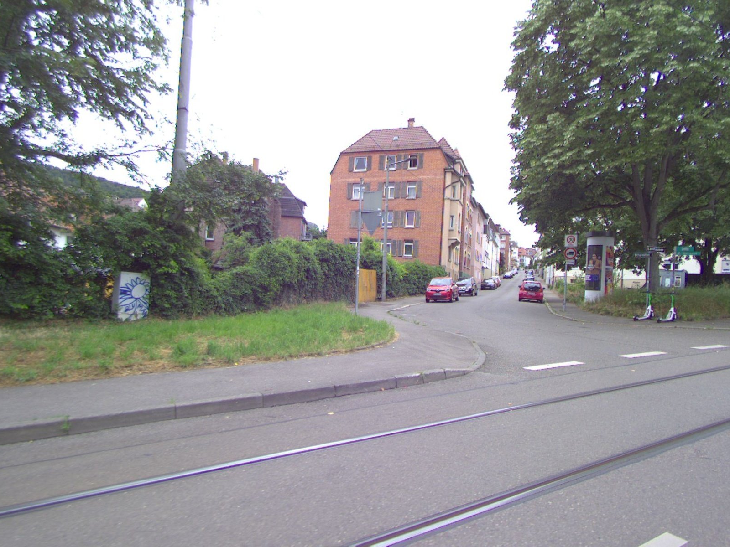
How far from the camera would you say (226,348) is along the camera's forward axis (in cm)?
727

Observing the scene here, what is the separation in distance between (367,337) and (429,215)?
3938cm

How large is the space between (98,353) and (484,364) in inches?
251

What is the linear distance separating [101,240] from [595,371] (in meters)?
10.8

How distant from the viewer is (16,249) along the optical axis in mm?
9089

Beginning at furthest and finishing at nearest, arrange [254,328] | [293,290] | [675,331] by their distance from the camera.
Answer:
[293,290]
[675,331]
[254,328]

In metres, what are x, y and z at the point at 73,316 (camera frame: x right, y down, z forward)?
(-6.99, 0.99, 10.42)

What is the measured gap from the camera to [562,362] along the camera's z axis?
8430 millimetres

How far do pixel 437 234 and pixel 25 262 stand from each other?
4030 centimetres

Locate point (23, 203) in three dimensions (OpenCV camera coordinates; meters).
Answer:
(-7.56, -1.48, 9.58)

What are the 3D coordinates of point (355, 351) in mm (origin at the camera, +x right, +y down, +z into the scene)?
(-188, 1375, 8203)

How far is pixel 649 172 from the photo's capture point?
2423 cm

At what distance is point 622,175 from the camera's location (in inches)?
861

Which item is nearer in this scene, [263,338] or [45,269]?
[263,338]

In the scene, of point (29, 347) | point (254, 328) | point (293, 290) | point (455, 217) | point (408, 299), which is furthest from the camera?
point (455, 217)

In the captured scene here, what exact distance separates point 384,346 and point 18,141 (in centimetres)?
745

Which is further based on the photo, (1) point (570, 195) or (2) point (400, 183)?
(2) point (400, 183)

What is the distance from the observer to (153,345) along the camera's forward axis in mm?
7609

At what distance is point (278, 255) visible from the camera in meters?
15.1

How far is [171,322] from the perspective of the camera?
9712 millimetres

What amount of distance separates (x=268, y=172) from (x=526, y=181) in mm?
13464

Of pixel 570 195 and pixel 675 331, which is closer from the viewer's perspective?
pixel 675 331

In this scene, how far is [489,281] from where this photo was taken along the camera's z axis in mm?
59615
